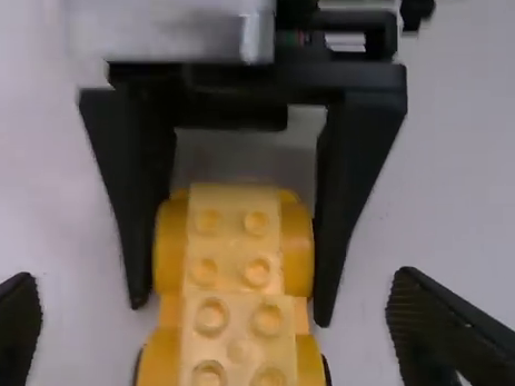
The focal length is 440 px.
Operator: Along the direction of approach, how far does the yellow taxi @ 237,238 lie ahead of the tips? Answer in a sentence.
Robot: Counting only the direction the gripper points, the yellow taxi @ 237,238 is ahead of the jaw tips by 4.1cm.
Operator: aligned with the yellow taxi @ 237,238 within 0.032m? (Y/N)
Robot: Y
